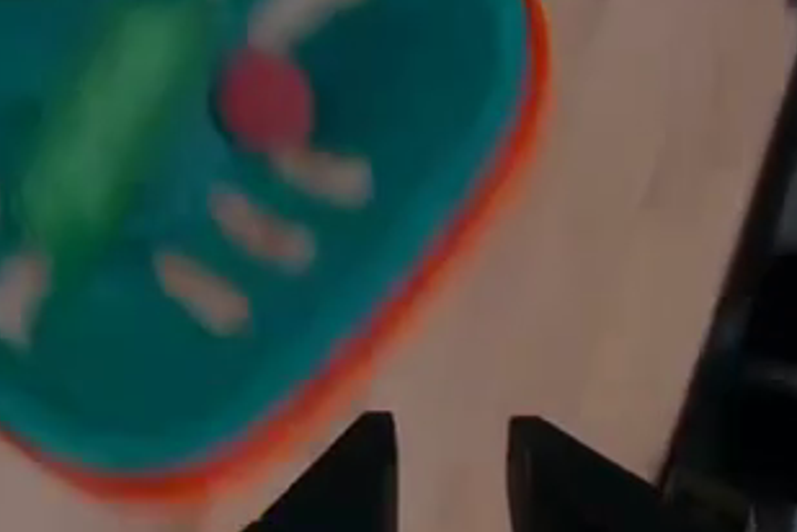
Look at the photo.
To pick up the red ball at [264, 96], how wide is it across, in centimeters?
Roughly 3 cm.
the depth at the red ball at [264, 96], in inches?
Roughly 11 in.
